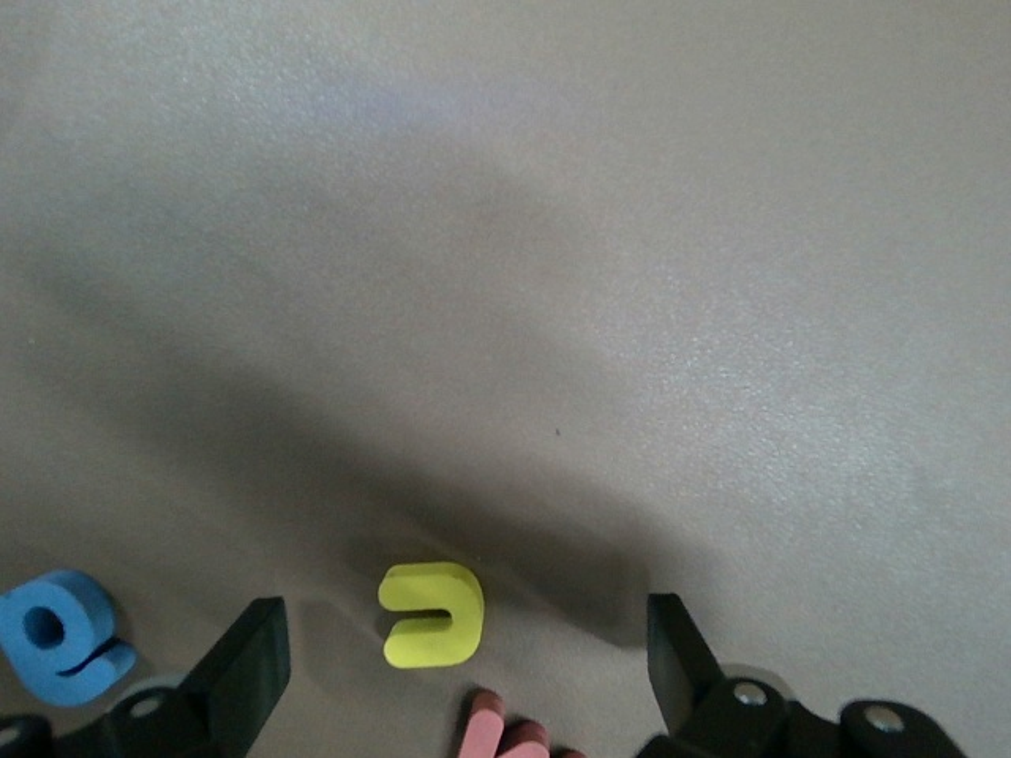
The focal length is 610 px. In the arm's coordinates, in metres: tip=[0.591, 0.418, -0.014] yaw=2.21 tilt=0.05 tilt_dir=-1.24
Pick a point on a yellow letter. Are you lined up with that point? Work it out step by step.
Yellow letter: pixel (463, 610)
Going straight down, the gripper lands at: (468, 603)
Offset right in the picture ≈ 0.000 m
Offset up in the picture ≈ 0.007 m
Picture right, in the arm's axes = (cos(yaw), sin(yaw)) = (cos(2.21), sin(2.21)) = (-0.597, 0.803)
Picture up, in the arm's axes = (-sin(yaw), cos(yaw)) = (-0.803, -0.597)
Move = offset right · picture right + offset up · picture up = 0.000 · (-0.597, 0.803) + 0.007 · (-0.803, -0.597) = (-0.006, -0.004) m
Target = tip + move = (0.591, 0.418) + (-0.006, -0.004) = (0.585, 0.414) m
Distance to move = √((-0.006)² + (-0.004)²) = 0.007 m
Lined up (within 0.02 m)? 0.007 < 0.02, so yes
